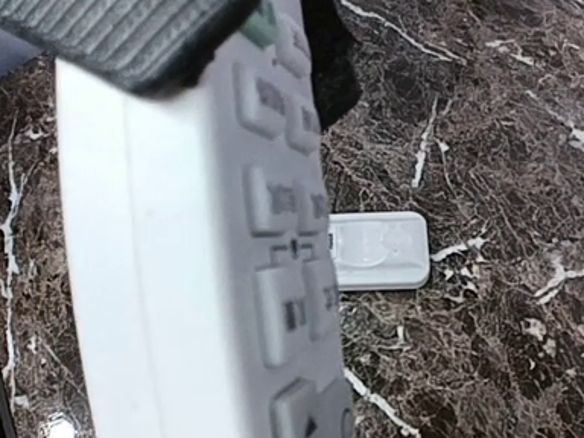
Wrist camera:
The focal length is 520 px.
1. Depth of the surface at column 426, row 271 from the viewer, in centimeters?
Roughly 30 cm
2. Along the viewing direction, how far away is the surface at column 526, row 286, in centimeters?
Roughly 30 cm
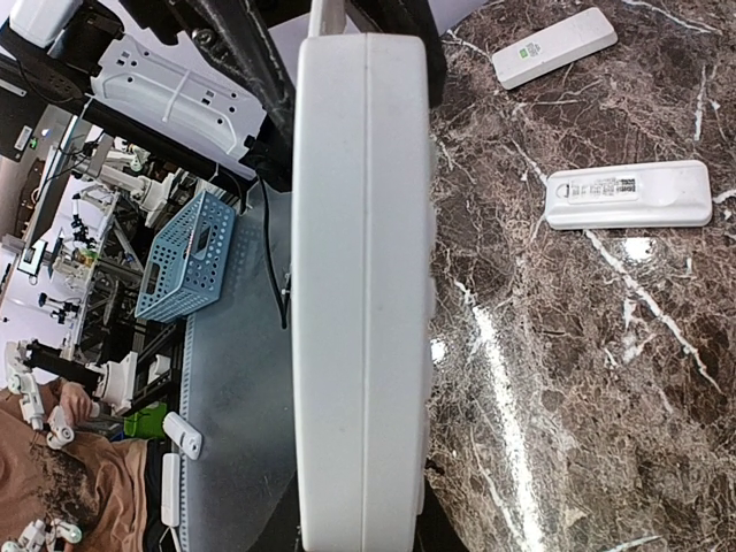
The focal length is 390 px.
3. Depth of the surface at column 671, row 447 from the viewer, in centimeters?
Roughly 17 cm
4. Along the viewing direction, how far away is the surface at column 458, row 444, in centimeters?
Roughly 28 cm
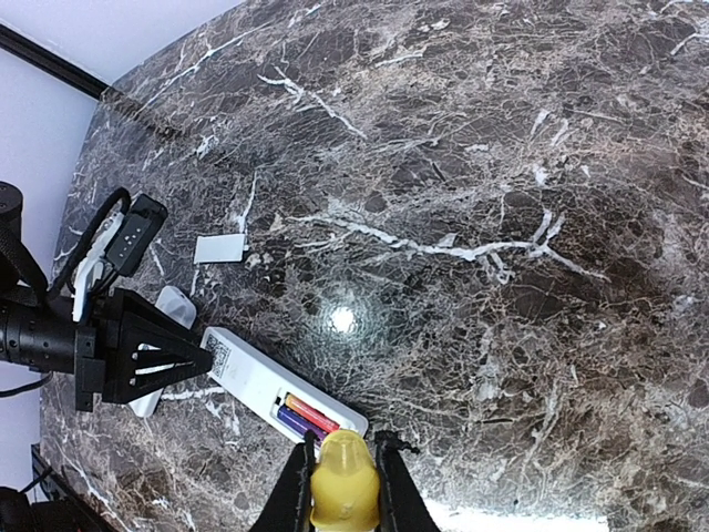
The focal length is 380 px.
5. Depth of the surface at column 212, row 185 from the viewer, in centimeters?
Roughly 35 cm
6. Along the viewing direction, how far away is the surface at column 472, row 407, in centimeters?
Roughly 21 cm
